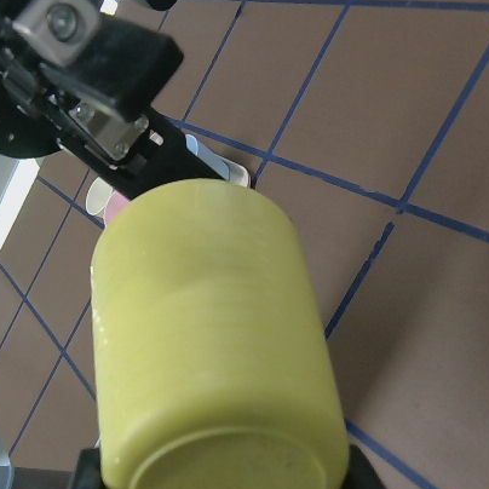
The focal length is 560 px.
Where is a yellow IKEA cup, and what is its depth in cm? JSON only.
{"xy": [225, 439], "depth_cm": 12.2}
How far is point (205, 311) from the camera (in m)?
0.14
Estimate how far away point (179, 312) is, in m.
0.14
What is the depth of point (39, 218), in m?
1.31
